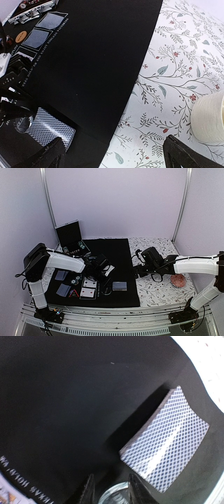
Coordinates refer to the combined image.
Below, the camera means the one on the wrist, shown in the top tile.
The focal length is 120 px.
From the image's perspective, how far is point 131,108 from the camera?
0.212m

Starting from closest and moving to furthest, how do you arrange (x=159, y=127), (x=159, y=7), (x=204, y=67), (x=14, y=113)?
(x=14, y=113)
(x=159, y=127)
(x=204, y=67)
(x=159, y=7)

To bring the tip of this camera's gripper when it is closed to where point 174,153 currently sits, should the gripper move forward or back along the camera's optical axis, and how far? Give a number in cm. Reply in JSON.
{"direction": "back", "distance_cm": 2.0}

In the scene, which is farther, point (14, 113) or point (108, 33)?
point (108, 33)

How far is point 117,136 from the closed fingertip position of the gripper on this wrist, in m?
0.112

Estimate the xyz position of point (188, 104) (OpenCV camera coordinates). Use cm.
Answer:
(15.5, 4.3, 20.8)

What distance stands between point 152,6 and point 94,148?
1.327 ft

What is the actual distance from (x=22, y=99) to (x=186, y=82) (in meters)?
0.349

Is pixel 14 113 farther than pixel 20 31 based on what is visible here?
No

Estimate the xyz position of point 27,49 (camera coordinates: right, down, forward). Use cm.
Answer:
(-24.2, -9.6, 27.0)

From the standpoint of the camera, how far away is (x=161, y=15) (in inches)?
11.42

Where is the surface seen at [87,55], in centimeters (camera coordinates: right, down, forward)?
(-5.5, -6.1, 25.0)

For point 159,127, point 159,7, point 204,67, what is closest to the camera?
point 159,127

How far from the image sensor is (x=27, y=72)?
0.120 meters

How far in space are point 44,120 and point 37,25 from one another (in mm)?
302

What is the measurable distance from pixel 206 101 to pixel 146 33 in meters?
0.202

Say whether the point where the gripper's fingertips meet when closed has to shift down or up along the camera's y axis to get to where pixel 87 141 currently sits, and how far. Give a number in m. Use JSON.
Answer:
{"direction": "down", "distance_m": 0.052}

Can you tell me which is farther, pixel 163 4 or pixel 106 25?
pixel 163 4

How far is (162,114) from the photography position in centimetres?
20.5

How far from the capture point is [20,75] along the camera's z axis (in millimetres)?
111

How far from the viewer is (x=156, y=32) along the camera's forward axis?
268 mm

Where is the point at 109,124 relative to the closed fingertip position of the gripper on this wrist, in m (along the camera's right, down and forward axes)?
(-0.006, 0.020, 0.107)

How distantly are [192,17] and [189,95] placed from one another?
0.276 m

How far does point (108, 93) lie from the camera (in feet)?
0.722

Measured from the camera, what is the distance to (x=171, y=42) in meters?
0.257

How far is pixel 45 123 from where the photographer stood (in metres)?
0.190

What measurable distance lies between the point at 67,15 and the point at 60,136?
1.064 feet
